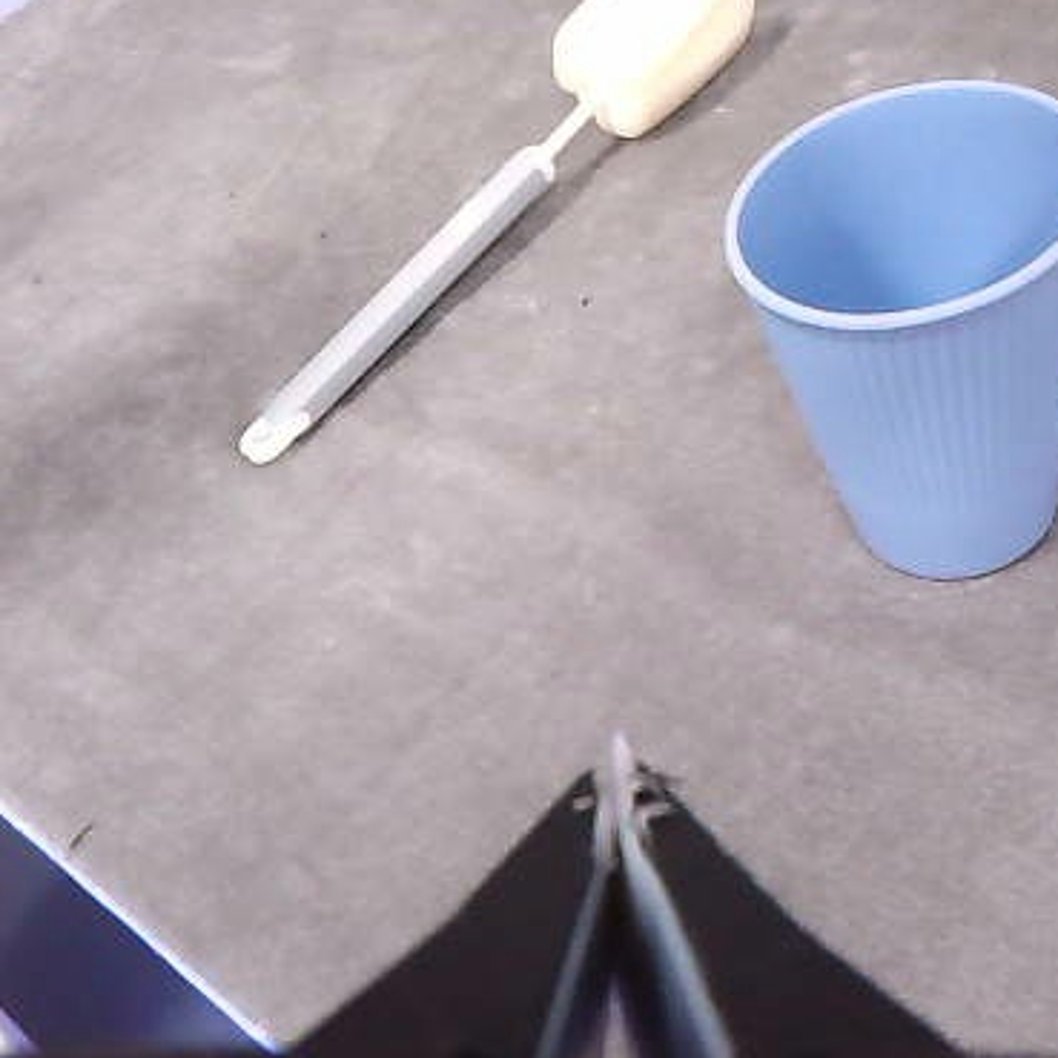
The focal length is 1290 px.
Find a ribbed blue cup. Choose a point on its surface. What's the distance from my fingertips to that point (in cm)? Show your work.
Where the fingertips would meet: pixel (618, 805), depth ≈ 13.4 cm
Ribbed blue cup: pixel (913, 236), depth ≈ 33.6 cm
Forward = object depth − fingertip depth = 33.6 − 13.4 = 20.2 cm
Right of the fingertips ≈ 7.6 cm
Down from the fingertips ≈ -10.9 cm
Straight-line distance = √(forward² + right² + down²) = √(20.2² + 7.6² + (-10.9)²) = 24.2 cm
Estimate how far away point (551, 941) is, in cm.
9.4
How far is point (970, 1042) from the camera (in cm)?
27.7
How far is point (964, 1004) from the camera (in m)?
0.282
